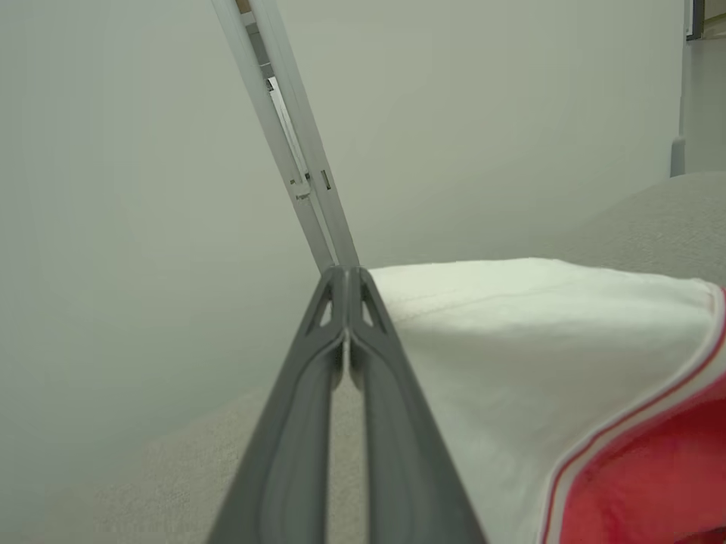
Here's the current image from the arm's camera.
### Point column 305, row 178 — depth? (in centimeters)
62.7cm

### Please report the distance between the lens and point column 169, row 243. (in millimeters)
575mm

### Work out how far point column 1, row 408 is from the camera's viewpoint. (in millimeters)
552mm

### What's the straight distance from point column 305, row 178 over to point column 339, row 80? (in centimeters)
16.7cm

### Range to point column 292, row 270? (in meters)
0.679m

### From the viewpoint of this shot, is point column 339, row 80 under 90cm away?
yes

